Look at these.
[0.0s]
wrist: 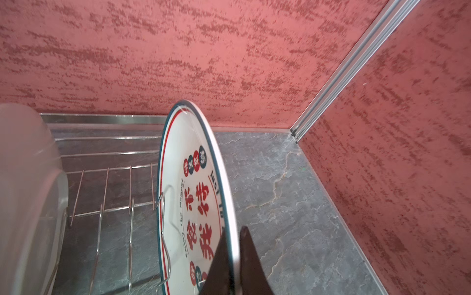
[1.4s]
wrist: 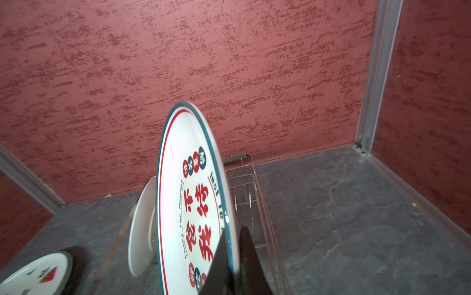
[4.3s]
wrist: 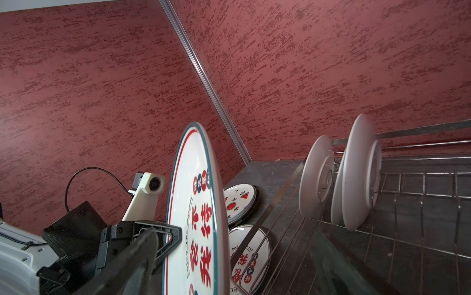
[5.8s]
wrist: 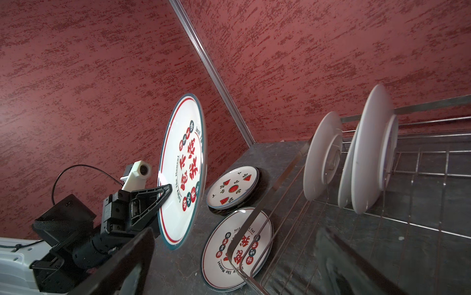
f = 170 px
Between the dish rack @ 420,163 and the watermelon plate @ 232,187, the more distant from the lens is the watermelon plate.
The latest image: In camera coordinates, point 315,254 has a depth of 30.1cm.
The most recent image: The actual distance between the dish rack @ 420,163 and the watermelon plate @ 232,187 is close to 47.9cm.
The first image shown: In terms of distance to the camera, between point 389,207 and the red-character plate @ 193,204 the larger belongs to point 389,207.
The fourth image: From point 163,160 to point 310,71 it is 49.6cm.
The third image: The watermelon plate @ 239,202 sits 60.1cm from the camera.
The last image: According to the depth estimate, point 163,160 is 31.1cm from the camera.
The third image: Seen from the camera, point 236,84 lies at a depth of 77.6cm.
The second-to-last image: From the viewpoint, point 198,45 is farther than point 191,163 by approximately 64.3cm.
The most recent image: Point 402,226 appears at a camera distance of 26.7cm.
